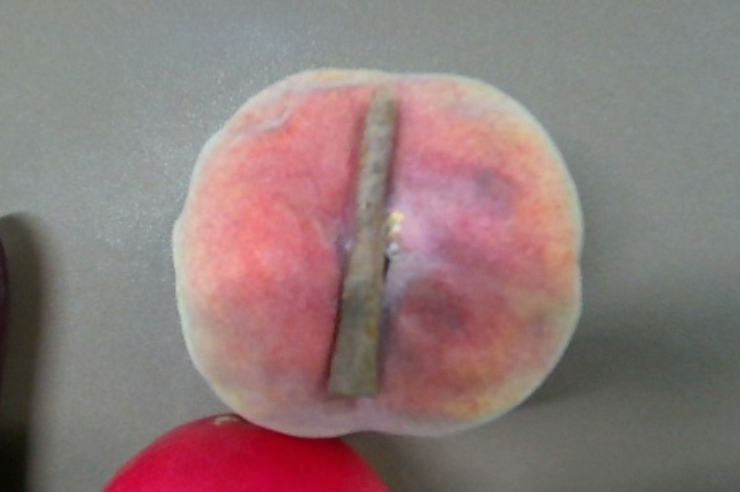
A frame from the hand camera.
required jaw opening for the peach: 7.0 centimetres.
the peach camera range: 10.1 centimetres.
